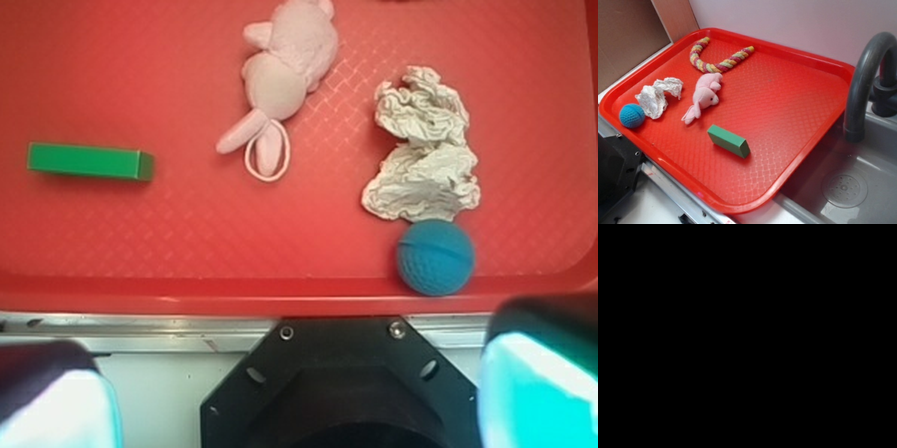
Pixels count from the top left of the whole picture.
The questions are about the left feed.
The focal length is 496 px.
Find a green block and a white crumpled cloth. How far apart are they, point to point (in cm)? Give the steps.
Green block: at (90, 163), depth ≈ 25.6 cm
White crumpled cloth: at (424, 150), depth ≈ 27.4 cm
Gap in the image plane ≈ 17.9 cm
Depth gap = 27.4 - 25.6 = 1.8 cm
Distance = √(gap in the image plane² + depth gap²) = √(17.9² + 1.8²) = 18.0 cm
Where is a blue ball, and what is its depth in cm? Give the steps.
Position in the image: (434, 258)
Opposite edges: (397, 258), (474, 258)
Span in pixels = 474 - 397 = 77 px
Physical span ≈ 4.2 cm
Distance = focal length · physical span / span in pixels = 496 · 4.2 / 77 = 27.1 cm
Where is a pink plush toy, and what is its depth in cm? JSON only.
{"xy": [283, 75], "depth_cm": 26.2}
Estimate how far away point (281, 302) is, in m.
0.269
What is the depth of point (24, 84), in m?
0.285
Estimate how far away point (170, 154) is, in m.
0.285
